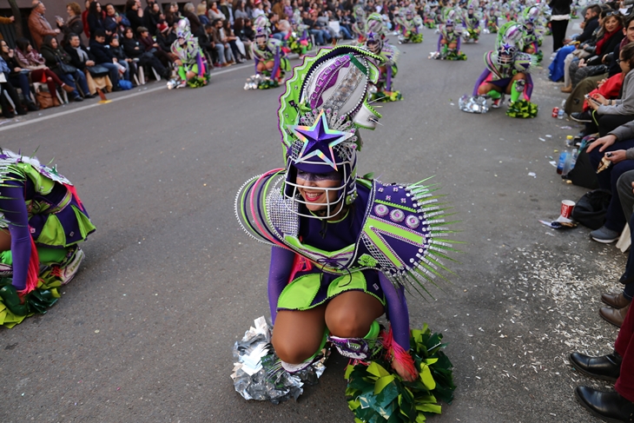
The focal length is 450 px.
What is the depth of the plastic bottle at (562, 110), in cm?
703.5
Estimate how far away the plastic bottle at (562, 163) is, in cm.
489.8
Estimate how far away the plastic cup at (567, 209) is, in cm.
390.6
